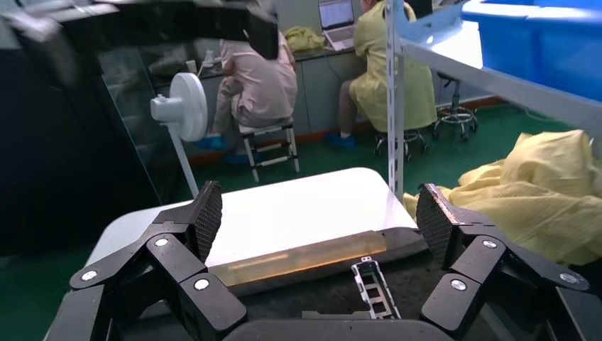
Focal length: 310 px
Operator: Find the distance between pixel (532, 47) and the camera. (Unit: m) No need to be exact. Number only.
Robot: 0.2
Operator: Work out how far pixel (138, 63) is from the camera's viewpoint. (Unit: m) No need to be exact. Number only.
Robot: 2.0
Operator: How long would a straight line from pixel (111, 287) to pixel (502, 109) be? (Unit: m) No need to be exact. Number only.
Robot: 3.3
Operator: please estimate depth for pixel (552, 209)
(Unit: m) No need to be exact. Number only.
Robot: 0.4
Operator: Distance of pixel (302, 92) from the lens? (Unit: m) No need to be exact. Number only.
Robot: 2.4
